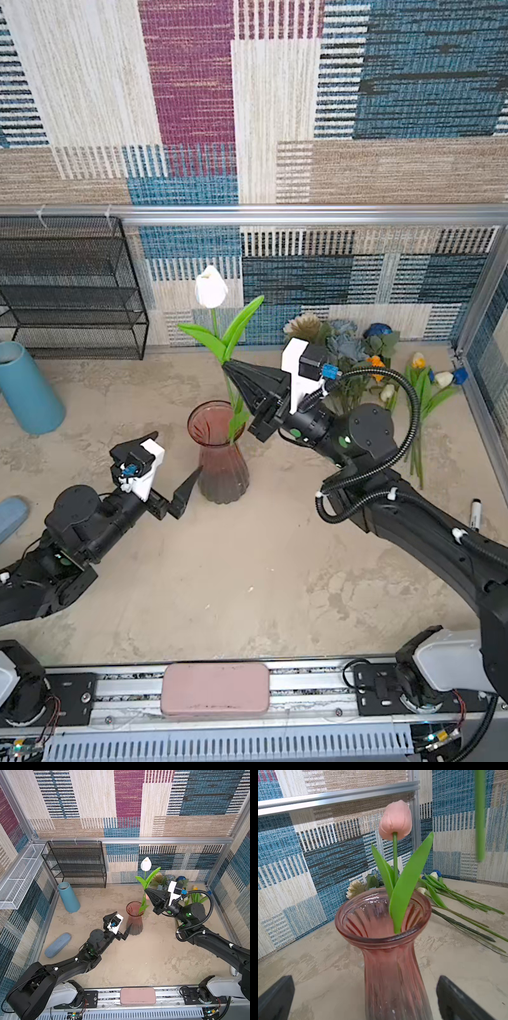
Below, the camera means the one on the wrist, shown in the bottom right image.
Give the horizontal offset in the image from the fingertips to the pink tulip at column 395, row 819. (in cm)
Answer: Right by 3 cm
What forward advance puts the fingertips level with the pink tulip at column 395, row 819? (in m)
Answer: ~0.11 m
